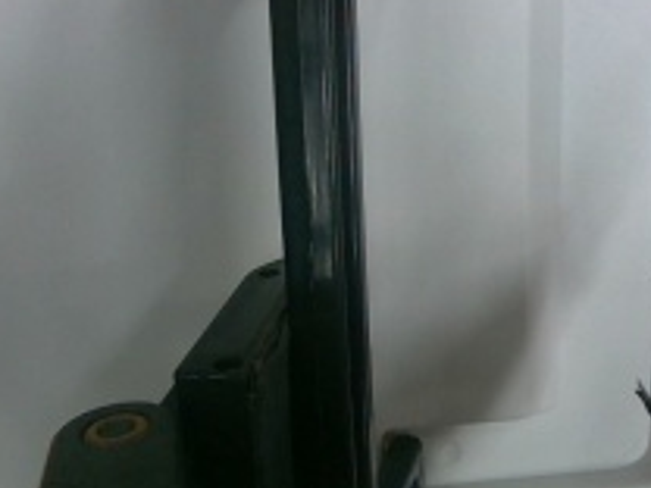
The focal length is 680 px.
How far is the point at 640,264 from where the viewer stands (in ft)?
0.41

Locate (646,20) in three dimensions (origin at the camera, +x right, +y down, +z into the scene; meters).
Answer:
(0.059, -0.041, 0.119)

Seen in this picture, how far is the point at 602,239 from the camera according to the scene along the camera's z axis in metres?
0.12

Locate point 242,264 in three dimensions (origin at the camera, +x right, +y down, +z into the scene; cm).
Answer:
(-1.3, 0.3, 11.1)

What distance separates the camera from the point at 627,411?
129 millimetres

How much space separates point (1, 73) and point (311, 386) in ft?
0.27

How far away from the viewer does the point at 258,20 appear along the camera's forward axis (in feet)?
0.40

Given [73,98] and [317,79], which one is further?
[73,98]

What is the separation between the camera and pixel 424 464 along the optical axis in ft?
0.42

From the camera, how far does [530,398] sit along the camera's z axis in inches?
5.07

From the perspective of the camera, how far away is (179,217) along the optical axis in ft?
0.42

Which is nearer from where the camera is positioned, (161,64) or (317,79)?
(317,79)

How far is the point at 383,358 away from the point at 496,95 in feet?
0.17

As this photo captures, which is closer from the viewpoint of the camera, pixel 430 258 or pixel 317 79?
pixel 317 79

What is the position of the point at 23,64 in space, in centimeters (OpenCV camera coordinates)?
(-4.9, -3.0, 12.3)

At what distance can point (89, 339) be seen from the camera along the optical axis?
0.427ft

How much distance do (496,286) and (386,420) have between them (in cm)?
3.3

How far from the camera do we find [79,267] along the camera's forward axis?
0.421 feet

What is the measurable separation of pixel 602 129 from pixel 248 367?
0.09m

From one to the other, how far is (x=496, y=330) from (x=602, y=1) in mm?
63

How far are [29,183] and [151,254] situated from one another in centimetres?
2.3
